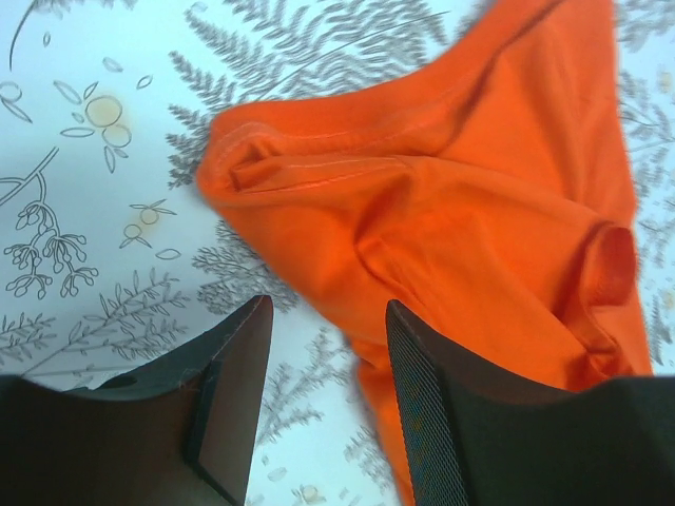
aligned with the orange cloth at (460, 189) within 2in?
No
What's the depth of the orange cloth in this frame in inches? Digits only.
7.9
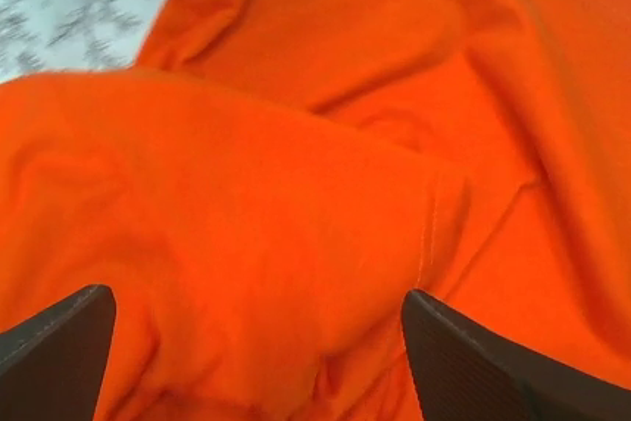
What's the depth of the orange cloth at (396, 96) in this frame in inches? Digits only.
10.9
